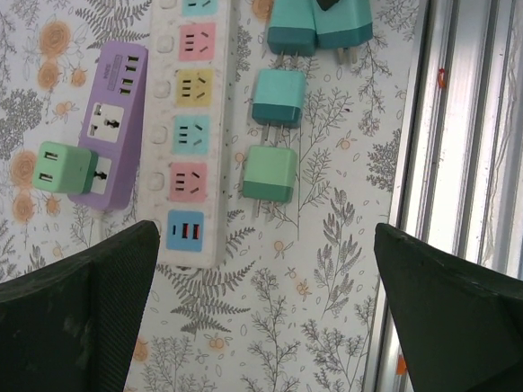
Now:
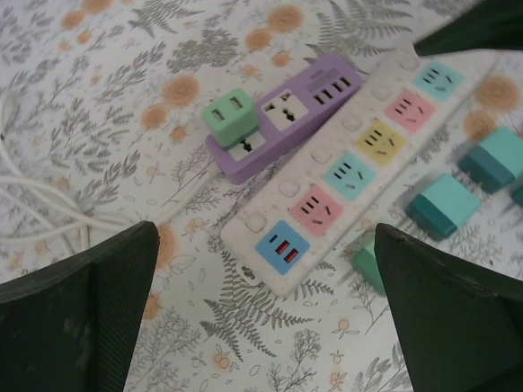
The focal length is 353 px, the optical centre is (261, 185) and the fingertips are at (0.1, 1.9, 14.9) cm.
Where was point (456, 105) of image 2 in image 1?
[228, 7]
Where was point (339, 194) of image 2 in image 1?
[194, 155]
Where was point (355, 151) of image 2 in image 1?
[181, 111]
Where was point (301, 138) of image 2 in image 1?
[140, 131]
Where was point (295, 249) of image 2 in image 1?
[195, 224]
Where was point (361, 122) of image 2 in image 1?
[168, 83]
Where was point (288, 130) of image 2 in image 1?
[120, 137]
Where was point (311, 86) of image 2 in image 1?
[110, 85]
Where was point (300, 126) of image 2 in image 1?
[127, 125]
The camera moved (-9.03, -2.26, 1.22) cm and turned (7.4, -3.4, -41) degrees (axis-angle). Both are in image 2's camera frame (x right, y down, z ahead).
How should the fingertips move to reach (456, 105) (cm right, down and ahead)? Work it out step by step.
In image 1: (228, 7)
Lens distortion: small
Without the rotation = (228, 7) rotated by (-7.4, 3.4, 41) degrees = (352, 84)
Shift in x = 352 − 456 = -104 px
Pixels from centre = 352 − 261 = 91 px
Depth = (focal length × move right − pixels from centre × move ahead) / shift = (353 × (-9.03) − 91 × 1.22) / (-104) = (-3187.59 − 111.02) / (-104) = -3298.61 / (-104) = 31.7 cm
Right of the camera ≈ 17.7 cm
Down from the camera ≈ -7.2 cm
From the fingertips = (right, down, depth) − fingertips = (17.7, -7.2, 31.7) − (0.1, 1.9, 14.9) = (17.6, -9.1, 16.8) cm
Between the fingers? no
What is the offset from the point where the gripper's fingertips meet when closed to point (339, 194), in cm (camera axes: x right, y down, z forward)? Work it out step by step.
In image 1: (194, 155)
Lens distortion: small
Without the rotation = (194, 155) rotated by (-7.4, 3.4, 41) degrees = (234, 168)
Shift in x = 234 − 339 = -105 px
Pixels from centre = 234 − 261 = -27 px
Depth = (focal length × move right − pixels from centre × move ahead) / shift = (353 × (-9.03) − (-27) × 1.22) / (-105) = (-3187.59 − (-32.94)) / (-105) = -3154.65 / (-105) = 30.0 cm
Right of the camera = (x − centre x) × depth / focal length = (339 − 261) × 30.0 / 353 = 6.6 cm
Down from the camera = (y − centre y) × depth / focal length = (194 − 185) × 30.0 / 353 = 0.8 cm
From the fingertips = (right, down, depth) − fingertips = (6.6, 0.8, 30.0) − (0.1, 1.9, 14.9) = (6.5, -1.1, 15.1) cm
Between the fingers? no
